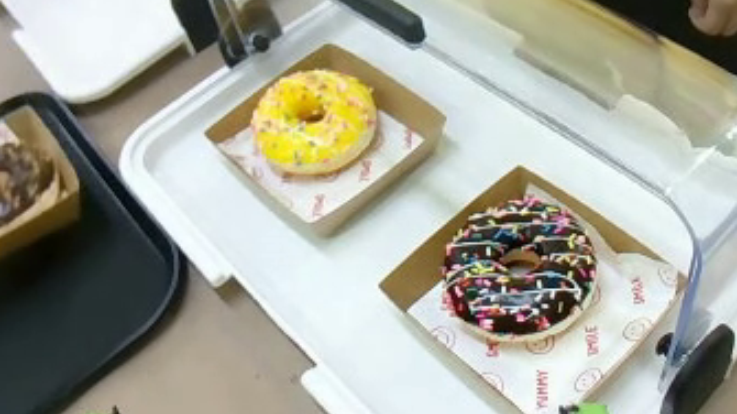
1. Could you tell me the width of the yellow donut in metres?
0.090
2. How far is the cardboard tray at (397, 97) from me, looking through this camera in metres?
0.596
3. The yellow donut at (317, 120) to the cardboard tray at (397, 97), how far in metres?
0.062
